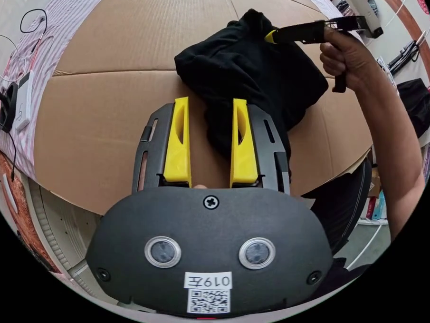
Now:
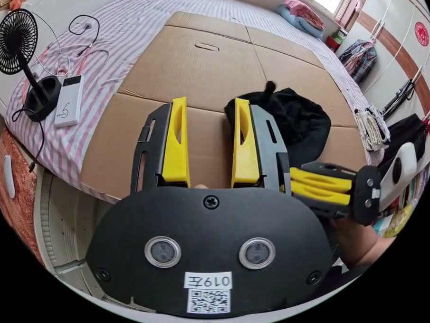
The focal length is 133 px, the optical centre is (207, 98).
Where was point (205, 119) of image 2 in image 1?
[135, 83]
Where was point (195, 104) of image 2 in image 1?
[125, 64]
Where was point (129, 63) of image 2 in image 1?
[68, 40]
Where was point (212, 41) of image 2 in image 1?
out of view
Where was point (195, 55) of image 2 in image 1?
[139, 6]
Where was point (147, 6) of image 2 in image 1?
out of view
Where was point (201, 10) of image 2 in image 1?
out of view
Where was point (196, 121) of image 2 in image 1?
[123, 87]
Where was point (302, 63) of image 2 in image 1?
[292, 3]
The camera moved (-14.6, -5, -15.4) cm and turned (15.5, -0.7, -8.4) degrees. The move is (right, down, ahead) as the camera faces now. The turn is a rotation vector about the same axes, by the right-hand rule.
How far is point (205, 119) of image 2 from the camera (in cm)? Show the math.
In image 1: (135, 83)
Lens distortion: too large to triangulate
Depth by eye ≈ 42.3 cm
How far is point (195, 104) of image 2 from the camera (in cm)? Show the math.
In image 1: (125, 64)
Lens distortion: too large to triangulate
Depth by eye ≈ 45.2 cm
